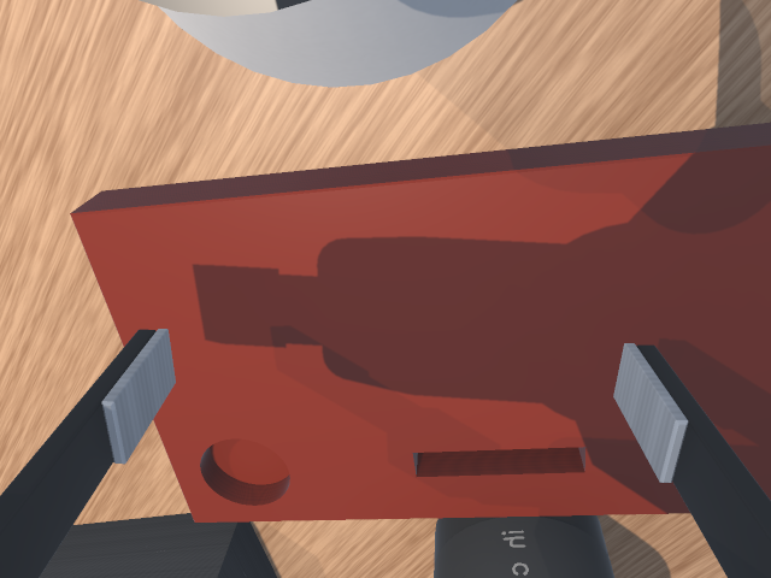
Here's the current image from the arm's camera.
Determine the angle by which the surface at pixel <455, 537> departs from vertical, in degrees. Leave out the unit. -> 1
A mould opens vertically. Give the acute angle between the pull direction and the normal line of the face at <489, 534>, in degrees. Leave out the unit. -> 90
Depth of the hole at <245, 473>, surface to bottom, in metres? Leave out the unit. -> 0.008
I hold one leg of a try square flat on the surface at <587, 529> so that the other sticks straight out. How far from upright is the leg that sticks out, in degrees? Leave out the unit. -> 89
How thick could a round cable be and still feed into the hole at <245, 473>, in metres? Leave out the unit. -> 0.027
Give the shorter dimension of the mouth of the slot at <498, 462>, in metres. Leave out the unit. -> 0.009
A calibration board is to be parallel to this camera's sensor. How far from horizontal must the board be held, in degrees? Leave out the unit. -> 30
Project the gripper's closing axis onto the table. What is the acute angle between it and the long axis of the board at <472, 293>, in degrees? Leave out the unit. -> 9
